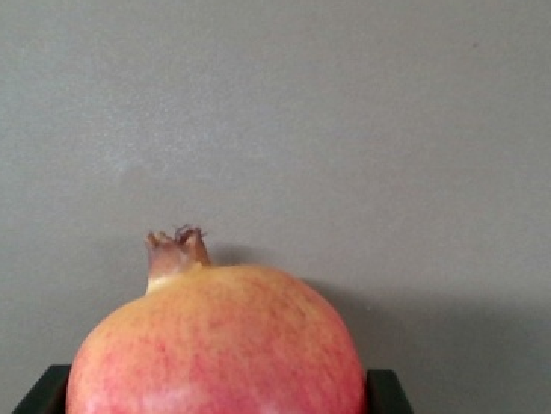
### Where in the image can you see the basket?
I can't find the basket in this picture.

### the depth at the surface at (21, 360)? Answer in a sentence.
The surface at (21, 360) sits about 193mm away.

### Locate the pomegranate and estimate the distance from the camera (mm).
(216, 404), 115mm

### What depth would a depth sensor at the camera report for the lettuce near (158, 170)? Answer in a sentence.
I'd need a view that shows the lettuce, and this one doesn't.

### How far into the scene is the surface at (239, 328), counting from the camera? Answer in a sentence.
The depth is 123mm.

